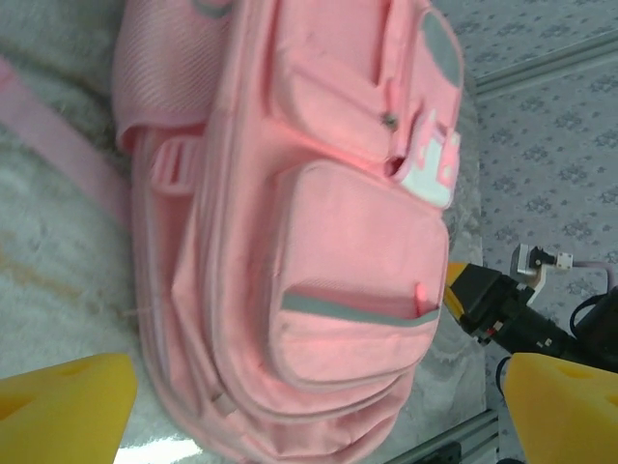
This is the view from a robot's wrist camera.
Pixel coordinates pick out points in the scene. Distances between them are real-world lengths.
**Question:** Give an estimate of the distance between the point at <244, 341> and the point at <244, 399>. Answer in a sentence.
**Answer:** The segment joining the point at <244, 341> and the point at <244, 399> has a length of 0.035 metres.

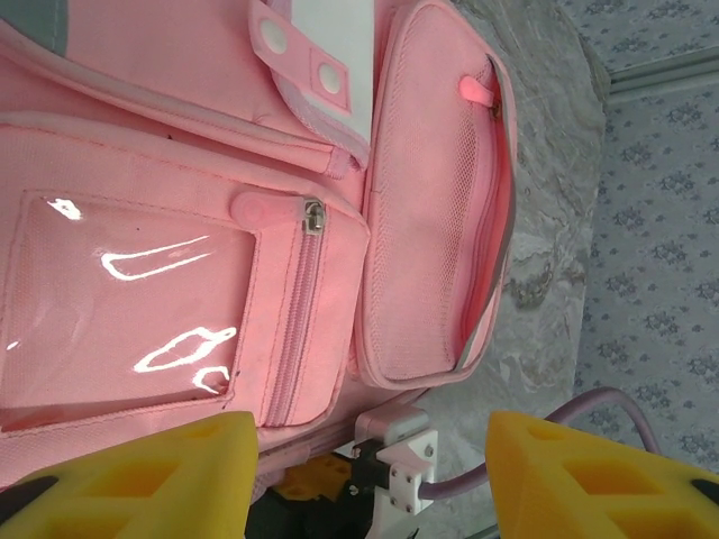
**Question:** Give an estimate of the distance between the point at <537, 500> and the point at <73, 51>. Answer in a sentence.
**Answer:** The segment joining the point at <537, 500> and the point at <73, 51> has a length of 0.166 metres.

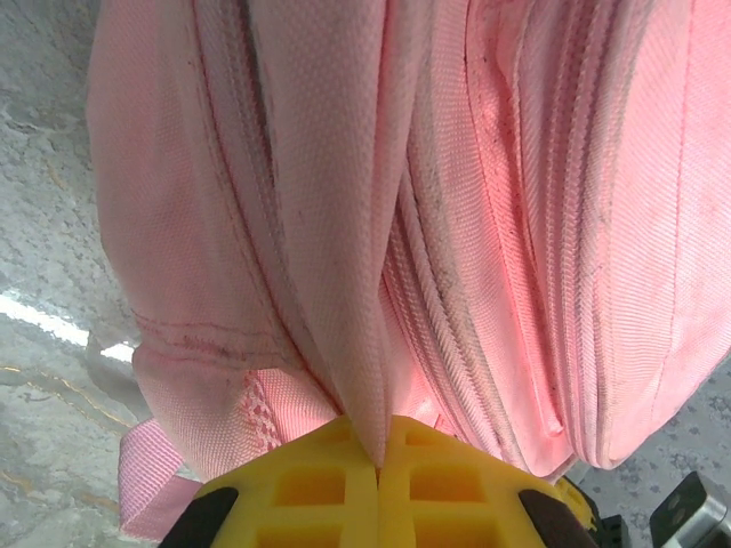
**Question:** Give an estimate of the distance between the point at <449, 190> and the point at <471, 485>. Answer in a sentence.
**Answer:** The segment joining the point at <449, 190> and the point at <471, 485> has a length of 0.048 metres.

